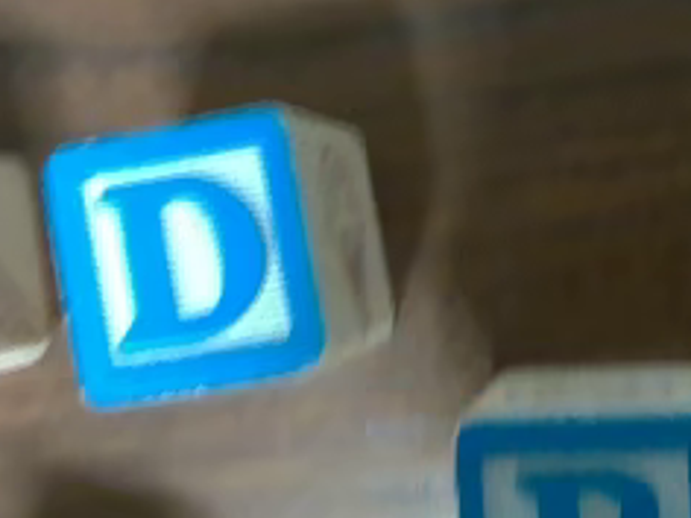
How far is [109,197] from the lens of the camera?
0.12 metres

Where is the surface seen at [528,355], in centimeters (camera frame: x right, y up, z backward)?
(2.6, -1.4, -13.3)

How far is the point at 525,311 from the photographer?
133mm

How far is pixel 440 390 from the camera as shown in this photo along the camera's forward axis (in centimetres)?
13.7

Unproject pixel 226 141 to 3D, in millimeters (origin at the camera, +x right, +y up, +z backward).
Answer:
(-13, 13, -112)

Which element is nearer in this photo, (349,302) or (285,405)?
(349,302)

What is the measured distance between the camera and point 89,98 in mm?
152

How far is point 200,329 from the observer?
114 millimetres

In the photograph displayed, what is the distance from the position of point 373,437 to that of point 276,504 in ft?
0.06

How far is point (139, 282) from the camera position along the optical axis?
0.12 metres

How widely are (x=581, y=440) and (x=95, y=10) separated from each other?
9.8cm

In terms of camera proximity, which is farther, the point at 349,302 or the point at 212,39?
the point at 212,39

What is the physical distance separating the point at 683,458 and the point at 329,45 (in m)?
0.08

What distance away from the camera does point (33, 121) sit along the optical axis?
0.15m

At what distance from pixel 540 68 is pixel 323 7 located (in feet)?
0.11

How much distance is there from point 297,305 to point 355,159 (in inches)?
1.21

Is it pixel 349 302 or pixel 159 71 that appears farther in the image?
pixel 159 71

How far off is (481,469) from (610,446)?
0.047ft

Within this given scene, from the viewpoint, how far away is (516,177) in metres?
0.13

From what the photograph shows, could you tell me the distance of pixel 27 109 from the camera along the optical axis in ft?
0.51

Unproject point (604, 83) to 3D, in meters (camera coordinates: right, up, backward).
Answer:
(0.036, 0.025, -0.129)
